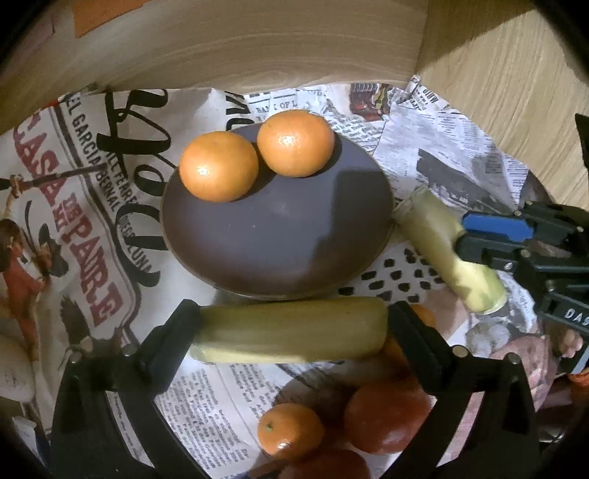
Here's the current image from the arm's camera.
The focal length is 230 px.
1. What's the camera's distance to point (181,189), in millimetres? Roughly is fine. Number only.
177
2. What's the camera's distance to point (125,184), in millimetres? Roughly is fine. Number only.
173
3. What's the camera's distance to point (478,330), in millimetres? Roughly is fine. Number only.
122
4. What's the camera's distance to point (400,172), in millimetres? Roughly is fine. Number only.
217
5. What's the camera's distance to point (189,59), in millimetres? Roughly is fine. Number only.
185
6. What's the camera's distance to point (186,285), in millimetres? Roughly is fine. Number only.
147
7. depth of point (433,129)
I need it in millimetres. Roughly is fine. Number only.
301
